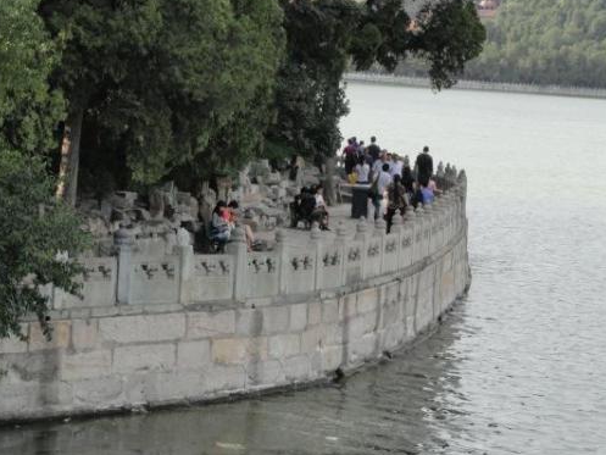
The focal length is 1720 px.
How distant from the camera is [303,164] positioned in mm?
49494

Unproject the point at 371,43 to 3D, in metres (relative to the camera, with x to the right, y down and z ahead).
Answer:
(1.92, -5.18, 48.51)

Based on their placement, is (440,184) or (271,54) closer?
(271,54)

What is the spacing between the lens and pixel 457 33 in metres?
50.6

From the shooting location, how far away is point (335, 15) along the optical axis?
45.5 metres

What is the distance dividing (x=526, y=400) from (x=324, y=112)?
18870 millimetres

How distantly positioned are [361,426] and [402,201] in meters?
12.9

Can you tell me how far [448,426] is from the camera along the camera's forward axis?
94.0 ft

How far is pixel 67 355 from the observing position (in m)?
24.8

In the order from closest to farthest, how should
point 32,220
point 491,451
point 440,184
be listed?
point 32,220, point 491,451, point 440,184

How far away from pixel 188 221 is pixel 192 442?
944 centimetres

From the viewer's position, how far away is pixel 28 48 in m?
24.2

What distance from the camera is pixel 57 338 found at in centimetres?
2468

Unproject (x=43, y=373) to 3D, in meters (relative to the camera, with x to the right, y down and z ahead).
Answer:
(-3.71, 2.09, 24.61)

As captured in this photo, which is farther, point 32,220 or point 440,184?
point 440,184

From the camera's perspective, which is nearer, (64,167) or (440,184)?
(64,167)

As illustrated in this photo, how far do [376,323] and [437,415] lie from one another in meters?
2.67

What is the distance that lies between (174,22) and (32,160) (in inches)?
216

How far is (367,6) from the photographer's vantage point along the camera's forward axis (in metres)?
48.6

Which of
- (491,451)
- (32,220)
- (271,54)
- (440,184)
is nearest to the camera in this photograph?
(32,220)

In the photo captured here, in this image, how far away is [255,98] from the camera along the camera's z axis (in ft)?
114

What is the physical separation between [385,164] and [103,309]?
19489 mm

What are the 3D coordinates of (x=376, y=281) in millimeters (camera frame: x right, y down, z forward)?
(1317, 966, 30995)
